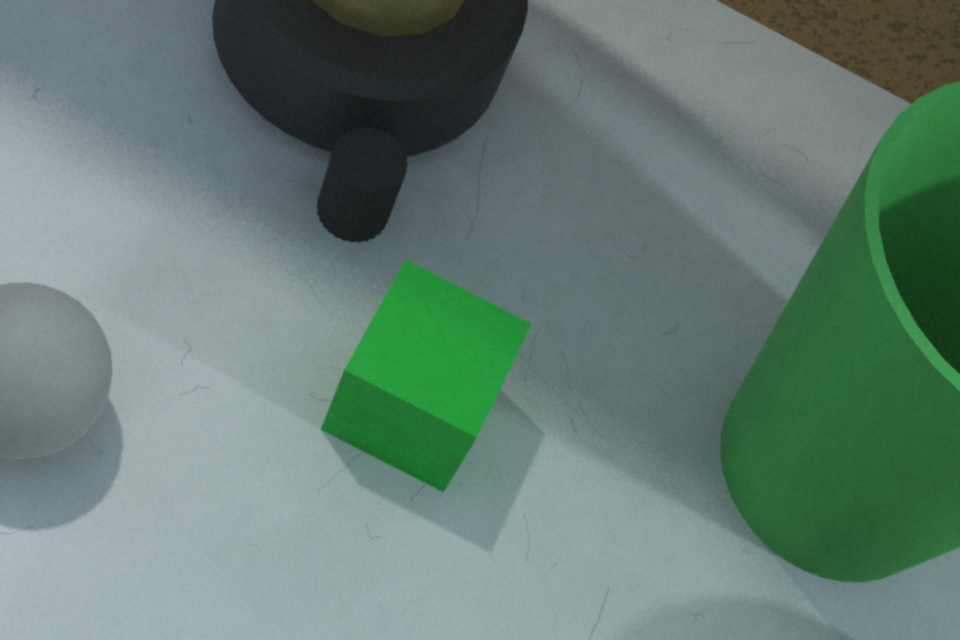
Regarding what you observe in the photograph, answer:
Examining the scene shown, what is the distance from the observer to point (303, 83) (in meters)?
0.407

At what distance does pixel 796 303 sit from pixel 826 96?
0.141 m

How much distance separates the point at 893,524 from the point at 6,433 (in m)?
0.198

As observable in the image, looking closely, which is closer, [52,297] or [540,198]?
[52,297]

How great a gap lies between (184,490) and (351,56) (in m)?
0.117

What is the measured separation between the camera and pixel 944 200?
379 millimetres

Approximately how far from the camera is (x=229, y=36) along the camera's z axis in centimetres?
42.0

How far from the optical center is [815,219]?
1.519ft

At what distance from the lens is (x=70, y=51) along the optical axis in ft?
1.401

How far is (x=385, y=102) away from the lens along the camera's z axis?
0.407 metres

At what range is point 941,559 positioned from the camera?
420 mm

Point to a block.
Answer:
(425,376)

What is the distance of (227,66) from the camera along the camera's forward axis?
429 mm

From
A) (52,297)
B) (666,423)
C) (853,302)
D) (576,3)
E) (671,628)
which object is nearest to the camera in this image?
(853,302)

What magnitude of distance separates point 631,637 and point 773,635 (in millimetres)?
38

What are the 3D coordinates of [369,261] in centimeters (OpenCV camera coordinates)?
(-2.9, -1.5, 42.0)

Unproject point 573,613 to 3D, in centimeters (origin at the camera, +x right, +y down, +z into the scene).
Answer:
(2.3, 7.1, 38.8)

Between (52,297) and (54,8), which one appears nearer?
(52,297)
